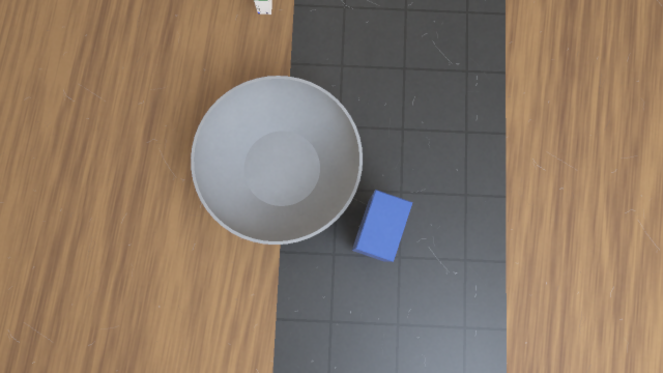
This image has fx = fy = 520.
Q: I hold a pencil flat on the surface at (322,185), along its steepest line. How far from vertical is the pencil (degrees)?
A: 50 degrees
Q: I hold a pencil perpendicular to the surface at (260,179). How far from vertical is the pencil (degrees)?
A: 0 degrees
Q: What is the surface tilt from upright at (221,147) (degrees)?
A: 41 degrees
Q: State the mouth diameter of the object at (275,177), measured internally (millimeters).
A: 137 millimeters
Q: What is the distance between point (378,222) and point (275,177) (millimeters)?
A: 122 millimeters
